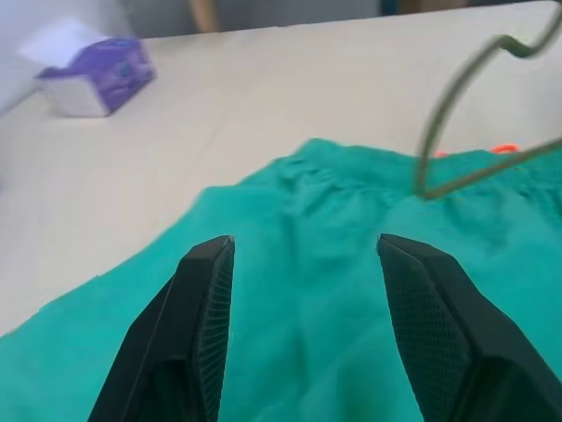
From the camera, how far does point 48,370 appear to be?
205 mm

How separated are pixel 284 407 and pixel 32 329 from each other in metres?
0.178

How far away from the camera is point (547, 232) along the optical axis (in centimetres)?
20.1

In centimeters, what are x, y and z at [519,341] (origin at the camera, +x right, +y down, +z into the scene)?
(4.0, 2.2, 6.1)

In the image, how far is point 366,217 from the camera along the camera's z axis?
0.236 meters

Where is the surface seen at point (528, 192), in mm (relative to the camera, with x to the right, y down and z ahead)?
(155, -11, 229)

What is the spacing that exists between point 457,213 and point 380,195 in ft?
0.163

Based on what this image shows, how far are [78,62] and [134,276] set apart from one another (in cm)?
36.1

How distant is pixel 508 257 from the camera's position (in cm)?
19.4

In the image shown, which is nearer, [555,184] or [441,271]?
[441,271]

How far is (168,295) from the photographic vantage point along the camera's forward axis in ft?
0.235

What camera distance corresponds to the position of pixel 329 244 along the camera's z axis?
0.222 meters

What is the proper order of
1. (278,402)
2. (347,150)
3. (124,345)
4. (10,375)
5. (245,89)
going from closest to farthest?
(124,345) < (278,402) < (10,375) < (347,150) < (245,89)

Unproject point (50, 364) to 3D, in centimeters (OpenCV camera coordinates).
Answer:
(-13.4, 9.0, 20.8)

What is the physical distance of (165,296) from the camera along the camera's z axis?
0.236 feet

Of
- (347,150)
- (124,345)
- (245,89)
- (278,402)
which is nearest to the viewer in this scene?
(124,345)

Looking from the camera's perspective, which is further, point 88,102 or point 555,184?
point 88,102

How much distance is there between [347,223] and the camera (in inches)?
9.24

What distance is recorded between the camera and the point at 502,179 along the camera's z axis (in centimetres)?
23.6

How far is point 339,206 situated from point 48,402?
0.670ft

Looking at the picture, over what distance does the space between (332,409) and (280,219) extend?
0.129 meters

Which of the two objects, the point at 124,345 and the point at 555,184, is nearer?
the point at 124,345
